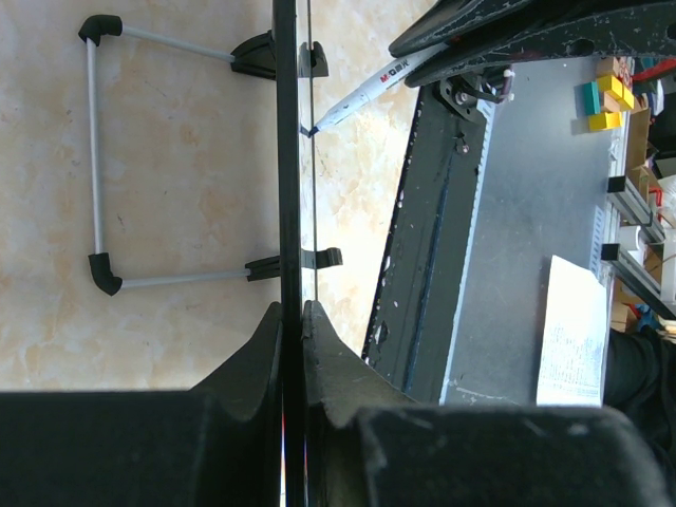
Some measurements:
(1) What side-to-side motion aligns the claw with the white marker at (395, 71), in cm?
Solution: right 4.8 cm
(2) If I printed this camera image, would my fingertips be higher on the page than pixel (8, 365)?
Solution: yes
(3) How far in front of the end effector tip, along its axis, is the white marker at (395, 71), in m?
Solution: 0.127 m
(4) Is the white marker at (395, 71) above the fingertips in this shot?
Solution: yes
